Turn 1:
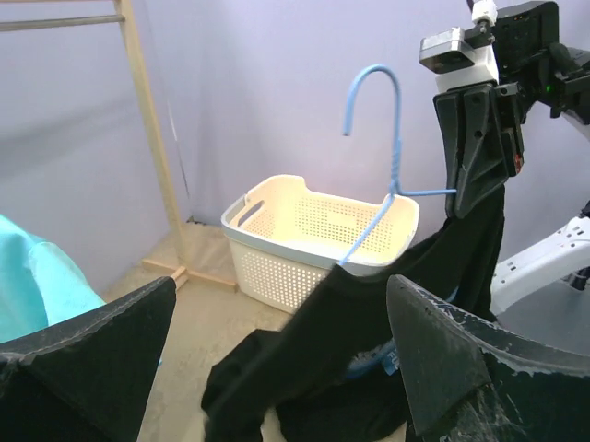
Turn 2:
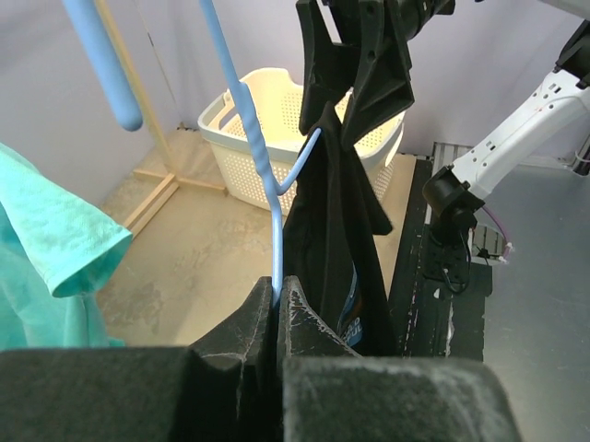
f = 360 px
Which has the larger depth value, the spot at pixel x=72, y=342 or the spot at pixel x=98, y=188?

the spot at pixel x=98, y=188

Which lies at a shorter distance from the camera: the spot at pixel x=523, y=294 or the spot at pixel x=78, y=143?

the spot at pixel x=523, y=294

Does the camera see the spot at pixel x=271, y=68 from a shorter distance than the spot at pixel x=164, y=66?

yes

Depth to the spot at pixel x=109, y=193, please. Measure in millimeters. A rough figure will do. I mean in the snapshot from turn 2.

884mm

